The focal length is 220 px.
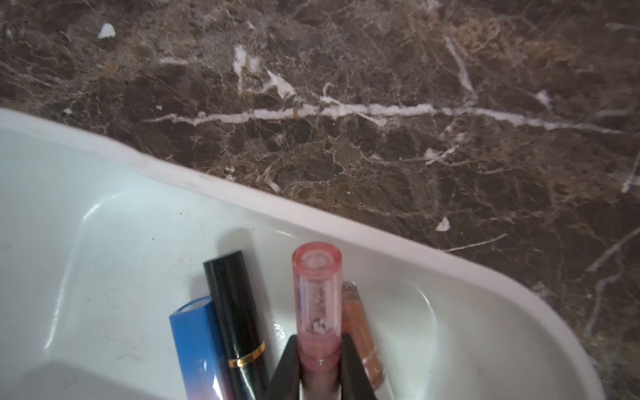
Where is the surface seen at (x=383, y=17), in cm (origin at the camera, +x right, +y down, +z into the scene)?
(3.9, -10.1, 13.3)

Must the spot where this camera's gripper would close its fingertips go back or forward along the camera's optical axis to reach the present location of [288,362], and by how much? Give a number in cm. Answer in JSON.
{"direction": "back", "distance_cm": 2.1}

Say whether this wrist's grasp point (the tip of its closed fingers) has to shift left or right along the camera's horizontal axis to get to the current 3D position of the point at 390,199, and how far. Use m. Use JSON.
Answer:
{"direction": "right", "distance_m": 0.042}

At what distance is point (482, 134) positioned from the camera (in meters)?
0.130

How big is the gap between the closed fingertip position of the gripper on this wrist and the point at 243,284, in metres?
0.045

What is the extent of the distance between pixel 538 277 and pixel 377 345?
0.099m

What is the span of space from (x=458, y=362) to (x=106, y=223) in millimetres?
204

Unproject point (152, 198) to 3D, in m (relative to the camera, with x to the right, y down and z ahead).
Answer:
(-0.096, -0.001, 0.130)

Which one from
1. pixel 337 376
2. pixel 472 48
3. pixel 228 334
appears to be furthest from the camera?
pixel 472 48

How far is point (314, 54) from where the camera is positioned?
0.134 meters

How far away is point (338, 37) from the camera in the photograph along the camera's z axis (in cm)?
13.4

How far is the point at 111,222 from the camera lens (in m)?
0.131

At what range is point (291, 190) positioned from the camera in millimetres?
133

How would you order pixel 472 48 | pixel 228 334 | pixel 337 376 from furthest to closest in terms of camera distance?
pixel 472 48, pixel 228 334, pixel 337 376

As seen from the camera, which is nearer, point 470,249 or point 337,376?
point 337,376

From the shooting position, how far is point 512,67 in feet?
0.429

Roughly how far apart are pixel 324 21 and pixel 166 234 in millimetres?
150

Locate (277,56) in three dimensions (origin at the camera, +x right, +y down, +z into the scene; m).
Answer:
(-0.024, -0.081, 0.134)

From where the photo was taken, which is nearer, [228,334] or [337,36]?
[228,334]

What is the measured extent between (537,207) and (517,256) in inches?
1.13

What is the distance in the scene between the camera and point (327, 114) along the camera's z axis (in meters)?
0.133

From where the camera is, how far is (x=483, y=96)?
0.429 feet

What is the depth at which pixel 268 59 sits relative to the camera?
13.5 cm

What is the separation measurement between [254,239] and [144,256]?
66mm

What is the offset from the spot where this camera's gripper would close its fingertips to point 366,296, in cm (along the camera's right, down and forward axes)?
(2.7, -0.1, 3.1)

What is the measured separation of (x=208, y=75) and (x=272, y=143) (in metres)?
0.055
